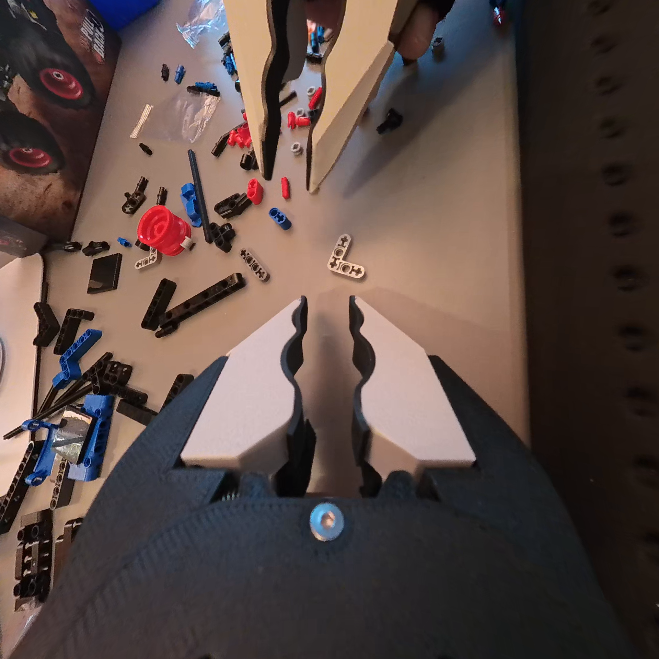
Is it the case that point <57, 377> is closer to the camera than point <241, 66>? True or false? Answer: false
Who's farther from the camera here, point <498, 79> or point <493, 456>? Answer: Point <498, 79>.
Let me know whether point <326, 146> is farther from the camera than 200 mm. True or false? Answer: false
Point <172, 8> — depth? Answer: Roughly 297 mm from the viewpoint.
